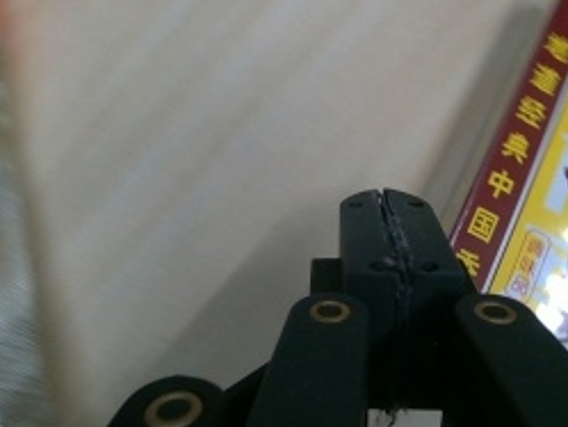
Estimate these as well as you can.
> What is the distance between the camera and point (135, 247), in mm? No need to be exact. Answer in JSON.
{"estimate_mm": 132}
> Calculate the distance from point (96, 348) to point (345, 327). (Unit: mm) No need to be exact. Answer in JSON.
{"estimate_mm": 79}
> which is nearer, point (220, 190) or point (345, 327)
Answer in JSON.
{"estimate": "point (345, 327)"}
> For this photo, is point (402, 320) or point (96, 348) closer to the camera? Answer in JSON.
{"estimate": "point (402, 320)"}
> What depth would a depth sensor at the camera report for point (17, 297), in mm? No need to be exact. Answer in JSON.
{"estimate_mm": 123}
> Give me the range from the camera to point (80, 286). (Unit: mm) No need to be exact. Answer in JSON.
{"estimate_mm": 129}
